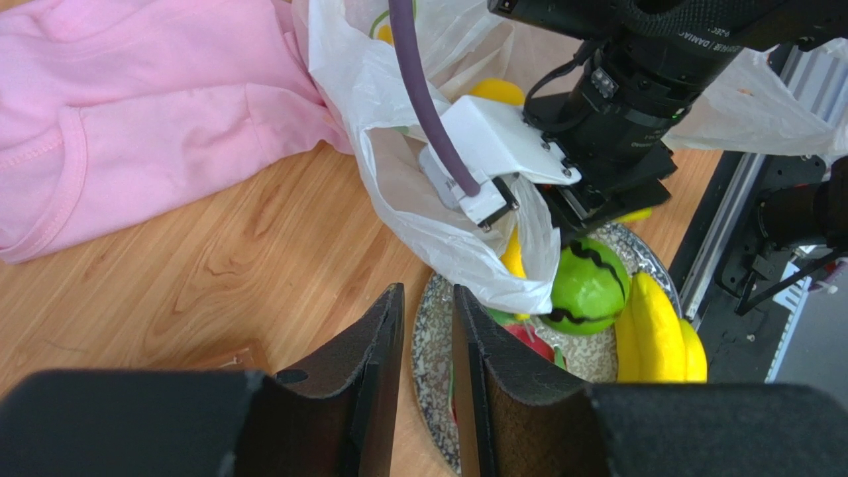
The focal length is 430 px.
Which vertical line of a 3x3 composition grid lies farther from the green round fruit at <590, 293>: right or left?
left
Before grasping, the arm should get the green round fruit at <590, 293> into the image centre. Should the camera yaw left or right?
right
